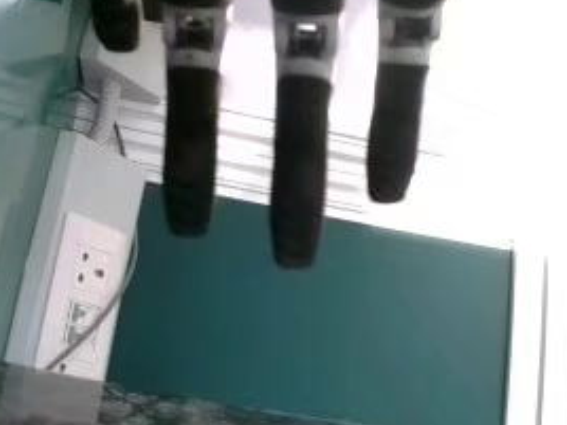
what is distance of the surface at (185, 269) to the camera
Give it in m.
0.882
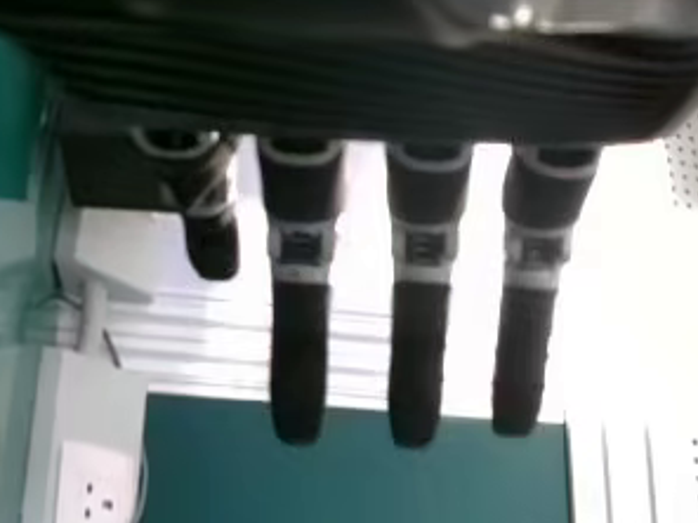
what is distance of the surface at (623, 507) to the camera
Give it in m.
0.939
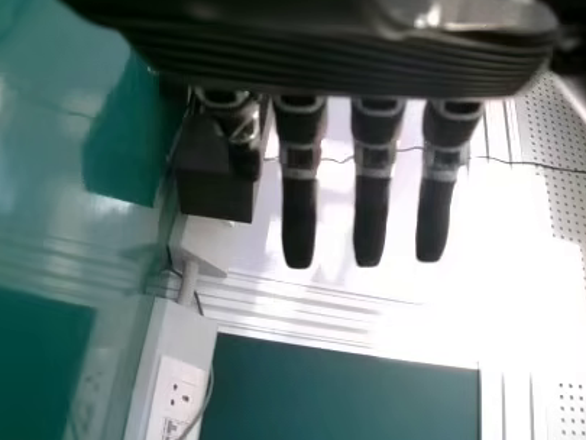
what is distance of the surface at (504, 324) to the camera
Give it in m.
0.958
